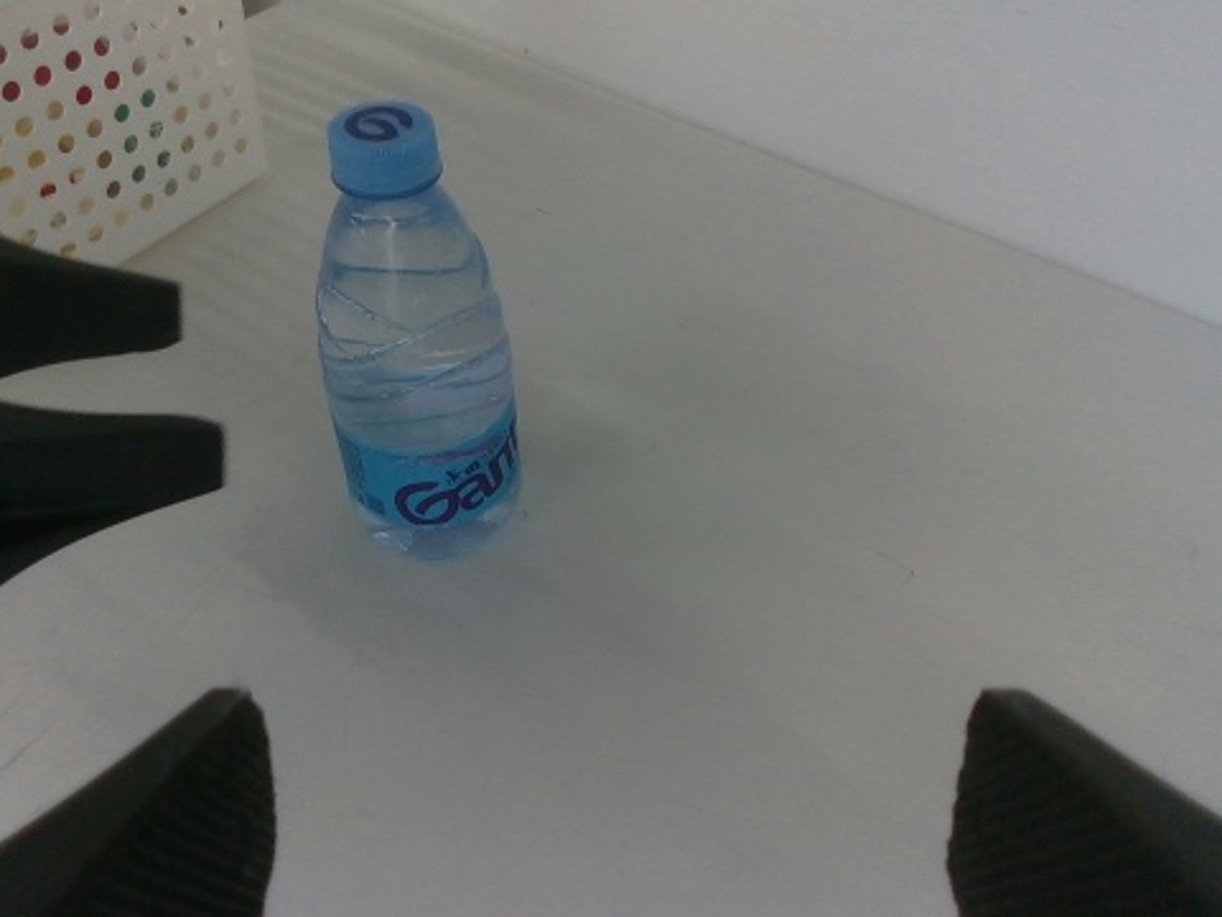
Input: Does the width of the bottle exceed 4 cm? (yes/no)
Output: yes
Input: From where this photo was taken, how far away is the bottle? Use a full sentence.
Output: The camera is separated from the bottle by 35.8 cm.
Input: how far away is the dustbin from the camera in this shot
Use a full sentence.
Output: The dustbin is at a depth of 47.6 cm.
